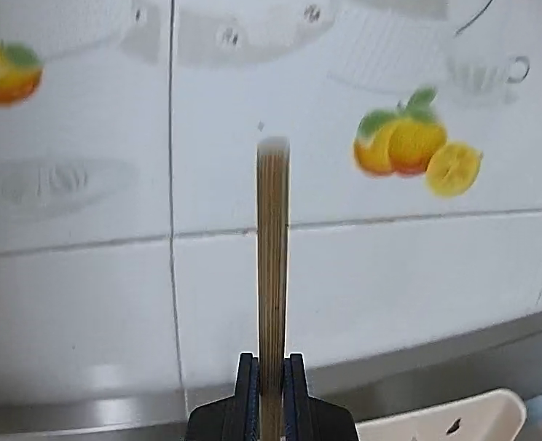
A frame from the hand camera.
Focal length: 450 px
Question: The spot at pixel [270, 396] vs the spot at pixel [443, 216]: is the first one farther from the camera?
Answer: nope

Question: What's the as-the-crow-flies distance from the spot at pixel [307, 344] to the spot at pixel [211, 329]?
Answer: approx. 6.9 centimetres

Question: From the camera, how far is the spot at pixel [471, 227]?
Answer: approx. 30.0 centimetres

Question: What distance is the spot at pixel [168, 297] from the camera at?
Answer: approx. 24.7 centimetres

Question: Need depth of the spot at pixel [307, 344] from the camera.
Answer: approx. 29.5 centimetres

Question: Going by depth from the camera, is the spot at pixel [211, 329] the nearer one relative to the spot at pixel [44, 253]?
Answer: nope

